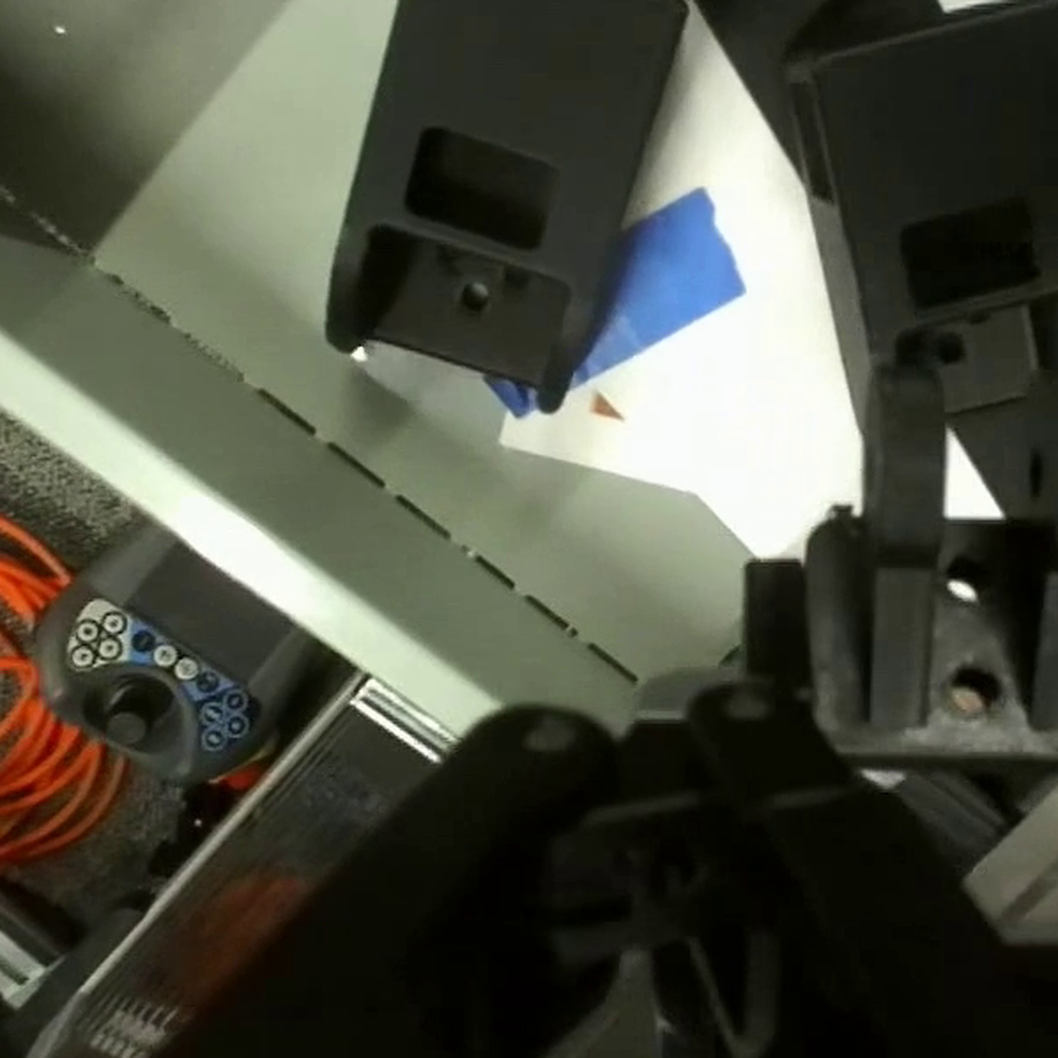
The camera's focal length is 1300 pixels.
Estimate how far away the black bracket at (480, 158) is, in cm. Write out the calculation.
Real span: about 4.5 cm
Endpoints: (367, 129), (629, 197)
Span in the image = sqrt((629 - 367)^2 + (197 - 129)^2) = 271 px
Depth = focal length * real span / span in the image = 1300 * 4.5 / 271 = 21.6 cm
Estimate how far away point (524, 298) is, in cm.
23.8
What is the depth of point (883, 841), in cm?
9.8
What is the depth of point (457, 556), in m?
0.28
